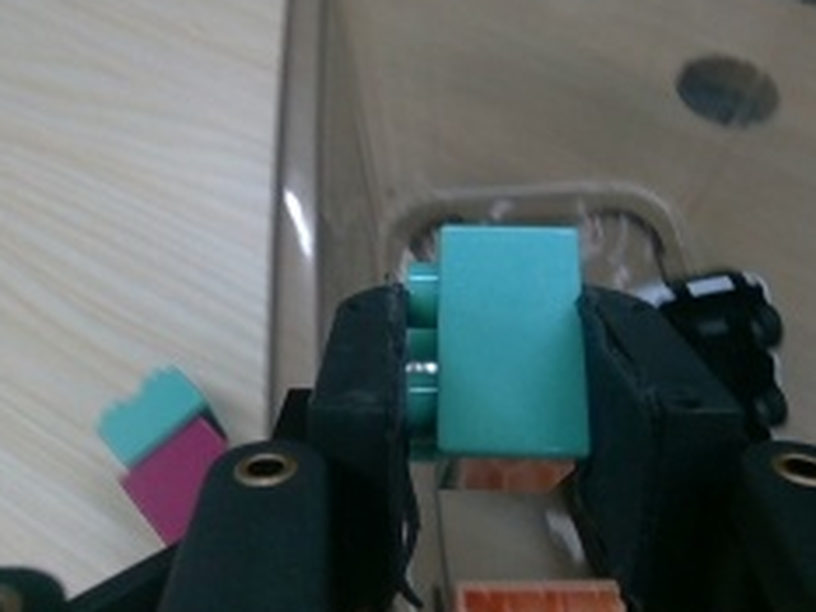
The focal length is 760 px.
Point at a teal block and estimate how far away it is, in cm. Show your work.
Position in the image: (152, 414)
Edge pixels: (111, 444), (191, 382)
Size in the image = sqrt((191 - 111)^2 + (444 - 382)^2) = 101 px
Actual size ≈ 3.1 cm
Distance = focal length * actual size / size in the image = 760 * 3.1 / 101 = 23.3 cm
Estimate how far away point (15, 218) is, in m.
0.33
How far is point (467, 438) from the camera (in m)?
0.09
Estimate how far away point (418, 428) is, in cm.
9.3
